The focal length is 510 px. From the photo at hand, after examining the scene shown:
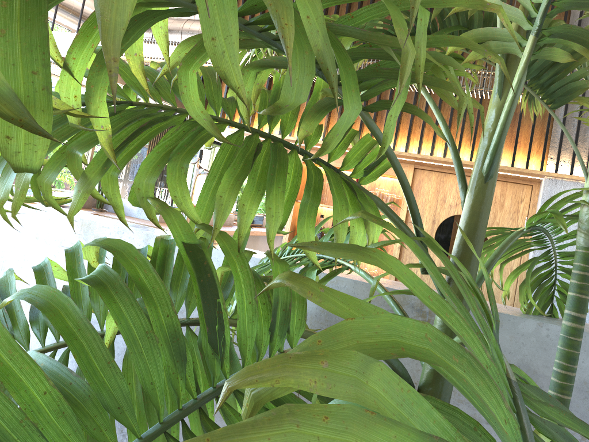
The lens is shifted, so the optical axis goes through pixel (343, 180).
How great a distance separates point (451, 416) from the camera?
0.46 meters

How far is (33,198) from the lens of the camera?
1.09 metres

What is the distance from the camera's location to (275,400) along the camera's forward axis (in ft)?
2.64

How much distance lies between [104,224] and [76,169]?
7.38 ft

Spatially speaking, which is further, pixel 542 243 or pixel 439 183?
pixel 439 183

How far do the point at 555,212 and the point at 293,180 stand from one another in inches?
35.8

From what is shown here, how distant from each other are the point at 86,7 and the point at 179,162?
8.12 m

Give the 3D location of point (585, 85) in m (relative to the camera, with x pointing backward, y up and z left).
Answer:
(-1.56, 0.29, -0.74)

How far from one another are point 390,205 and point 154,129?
12.0ft

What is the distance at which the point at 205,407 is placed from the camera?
1.06 metres

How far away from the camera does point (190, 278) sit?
1224 mm

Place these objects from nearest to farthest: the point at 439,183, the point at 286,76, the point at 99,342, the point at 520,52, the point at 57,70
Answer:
1. the point at 286,76
2. the point at 99,342
3. the point at 520,52
4. the point at 439,183
5. the point at 57,70

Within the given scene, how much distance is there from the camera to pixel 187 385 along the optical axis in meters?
0.75

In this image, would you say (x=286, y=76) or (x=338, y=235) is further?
(x=338, y=235)

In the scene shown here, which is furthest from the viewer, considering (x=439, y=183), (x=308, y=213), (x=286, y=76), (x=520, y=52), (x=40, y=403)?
(x=439, y=183)

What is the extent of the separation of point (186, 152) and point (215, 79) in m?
0.34

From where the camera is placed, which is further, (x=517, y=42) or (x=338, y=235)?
(x=338, y=235)

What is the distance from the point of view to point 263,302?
915mm

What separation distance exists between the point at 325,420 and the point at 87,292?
1.09m

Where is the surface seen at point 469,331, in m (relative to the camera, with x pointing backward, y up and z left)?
(-0.53, -0.16, -0.13)

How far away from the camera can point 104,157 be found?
0.94 m

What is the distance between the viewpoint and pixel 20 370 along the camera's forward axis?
25.0 inches

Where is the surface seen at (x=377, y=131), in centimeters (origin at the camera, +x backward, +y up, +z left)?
(-104, 10, -7)
